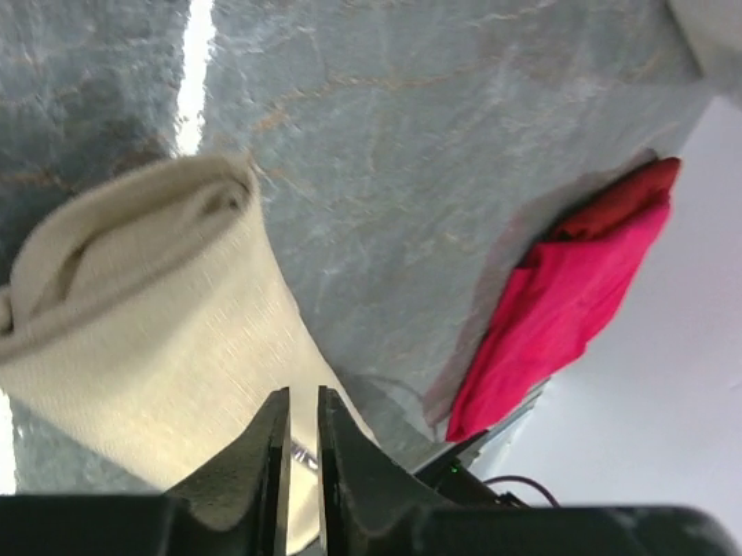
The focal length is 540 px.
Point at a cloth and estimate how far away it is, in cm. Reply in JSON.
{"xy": [143, 326], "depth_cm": 13.3}
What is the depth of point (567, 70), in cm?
29.5
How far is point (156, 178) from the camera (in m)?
0.14
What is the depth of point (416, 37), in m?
0.20
